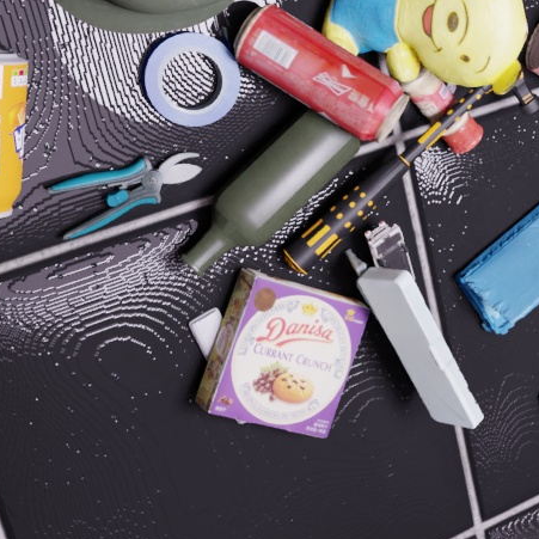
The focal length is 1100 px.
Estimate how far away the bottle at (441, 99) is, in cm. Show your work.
Edges: (418, 76), (476, 146)
True span: about 9.8 cm
Span in pixels = sqrt((476 - 418)^2 + (146 - 76)^2) = 91 px
Distance = focal length * true span / span in pixels = 1100 * 9.8 / 91 = 118.5 cm
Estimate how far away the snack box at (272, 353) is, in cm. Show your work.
Edges: (301, 283), (259, 425)
True span: about 15.3 cm
Span in pixels = sqrt((301 - 259)^2 + (425 - 283)^2) = 148 px
Distance = focal length * true span / span in pixels = 1100 * 15.3 / 148 = 113.7 cm
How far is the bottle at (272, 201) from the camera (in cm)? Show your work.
Edges: (190, 268), (337, 126)
True span: about 20.3 cm
Span in pixels = sqrt((337 - 190)^2 + (268 - 126)^2) = 204 px
Distance = focal length * true span / span in pixels = 1100 * 20.3 / 204 = 109.5 cm
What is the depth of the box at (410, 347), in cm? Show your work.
Edges: (351, 250), (450, 425)
True span: about 21.2 cm
Span in pixels = sqrt((450 - 351)^2 + (425 - 250)^2) = 201 px
Distance = focal length * true span / span in pixels = 1100 * 21.2 / 201 = 116.0 cm
